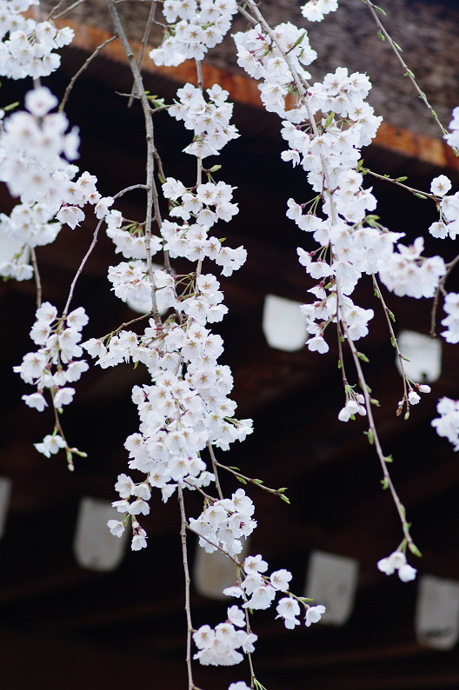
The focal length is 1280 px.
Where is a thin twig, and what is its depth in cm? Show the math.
Pixel: (375, 435)
Edge pixels: (336, 284), (412, 550)
Size in the image = sqrt((412 - 336)^2 + (550 - 284)^2) = 277 px
True size: about 27.9 cm
Depth = focal length * true size / size in the image = 1280 * 27.9 / 277 = 128.9 cm
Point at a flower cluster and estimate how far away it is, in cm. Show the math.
Pixel: (54, 362)
Edge pixels: (43, 453), (56, 308)
Size in the image = sqrt((56 - 43)^2 + (453 - 308)^2) = 146 px
True size: about 16.1 cm
Depth = focal length * true size / size in the image = 1280 * 16.1 / 146 = 141.2 cm
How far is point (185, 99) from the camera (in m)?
1.566
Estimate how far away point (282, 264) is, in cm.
213.7
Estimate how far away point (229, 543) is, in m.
1.483
